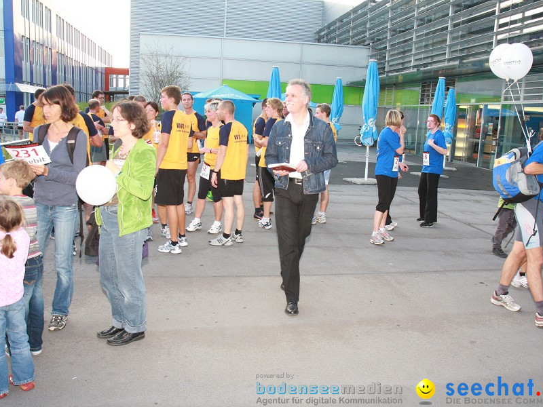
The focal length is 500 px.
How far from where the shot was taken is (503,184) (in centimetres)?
464

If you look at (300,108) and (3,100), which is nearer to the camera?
(300,108)

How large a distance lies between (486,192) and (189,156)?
8.73 meters

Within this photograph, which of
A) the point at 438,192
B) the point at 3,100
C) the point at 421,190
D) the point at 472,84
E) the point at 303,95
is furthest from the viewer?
the point at 3,100

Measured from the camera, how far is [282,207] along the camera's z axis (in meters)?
4.61

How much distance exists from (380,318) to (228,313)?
1.40 metres

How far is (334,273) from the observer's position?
19.3 feet

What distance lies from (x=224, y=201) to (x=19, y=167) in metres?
3.85

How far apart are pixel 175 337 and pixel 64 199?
1.41 m

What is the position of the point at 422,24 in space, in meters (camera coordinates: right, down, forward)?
(7.52, -8.95, 24.83)

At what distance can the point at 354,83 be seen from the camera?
1211 inches

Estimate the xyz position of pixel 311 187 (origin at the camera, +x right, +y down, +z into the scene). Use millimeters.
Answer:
(369, -146, 4553)

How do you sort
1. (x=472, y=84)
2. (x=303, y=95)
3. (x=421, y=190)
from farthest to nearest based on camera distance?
1. (x=472, y=84)
2. (x=421, y=190)
3. (x=303, y=95)

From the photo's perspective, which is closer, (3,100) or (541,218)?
(541,218)

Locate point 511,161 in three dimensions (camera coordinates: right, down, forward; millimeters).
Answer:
(2224, -393, 4625)

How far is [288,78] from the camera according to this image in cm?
3018

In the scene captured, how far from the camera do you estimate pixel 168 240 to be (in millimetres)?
6936

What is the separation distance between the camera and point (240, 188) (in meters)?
7.08

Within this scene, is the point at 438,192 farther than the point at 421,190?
Yes

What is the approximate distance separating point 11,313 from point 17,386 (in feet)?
1.71

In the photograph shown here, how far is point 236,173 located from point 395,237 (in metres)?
2.75

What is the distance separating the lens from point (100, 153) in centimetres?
845

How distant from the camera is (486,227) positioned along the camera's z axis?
28.7ft
